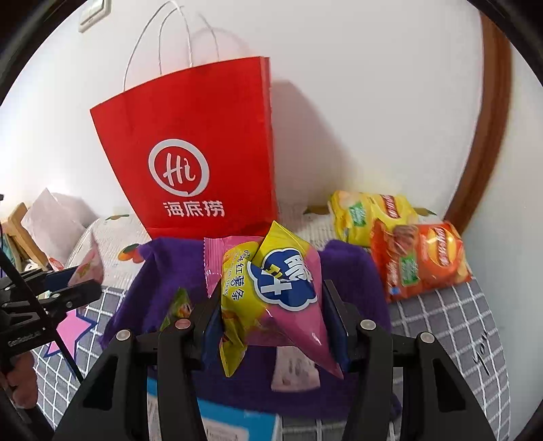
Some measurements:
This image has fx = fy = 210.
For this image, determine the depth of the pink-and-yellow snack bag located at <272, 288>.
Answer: 8.5 cm
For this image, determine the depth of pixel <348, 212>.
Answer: 31.6 cm
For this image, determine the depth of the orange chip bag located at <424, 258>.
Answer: 24.2 cm
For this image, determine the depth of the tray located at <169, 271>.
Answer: 29.7 cm
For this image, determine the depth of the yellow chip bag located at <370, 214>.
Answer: 31.0 cm
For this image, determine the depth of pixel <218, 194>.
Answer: 25.5 cm
